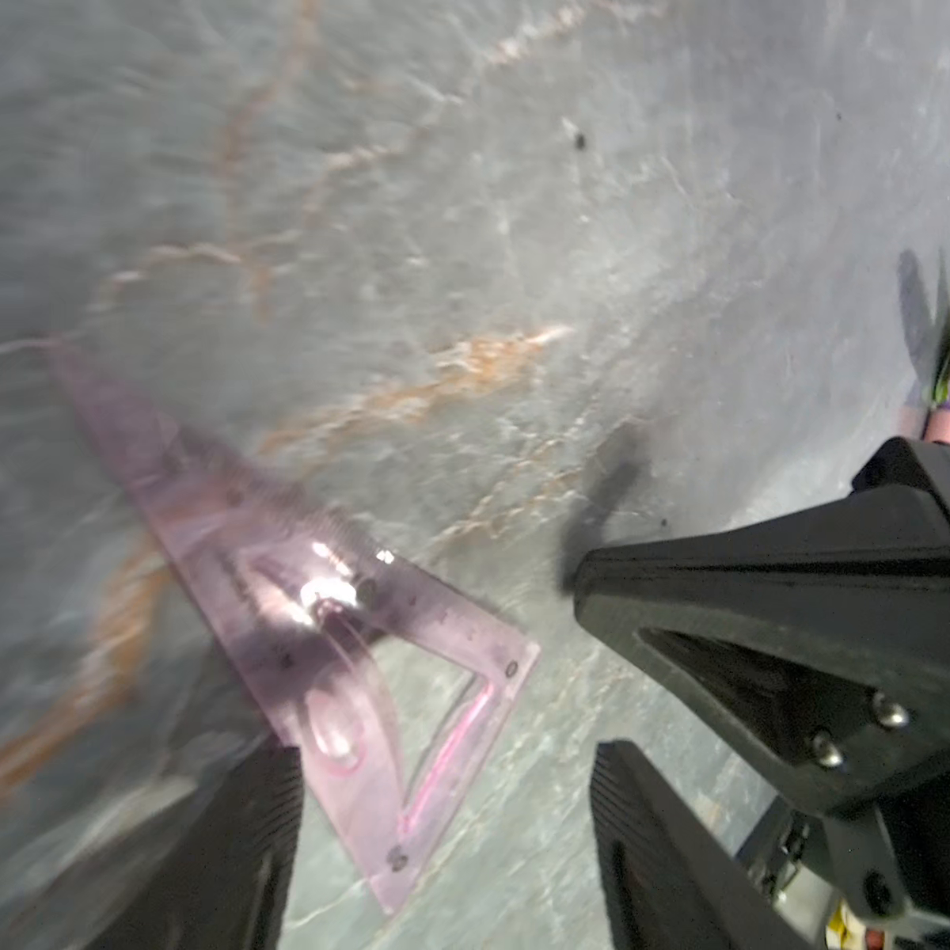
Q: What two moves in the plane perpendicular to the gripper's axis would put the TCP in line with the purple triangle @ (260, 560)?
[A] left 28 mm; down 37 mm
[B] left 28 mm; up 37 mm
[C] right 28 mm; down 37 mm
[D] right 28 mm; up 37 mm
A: B
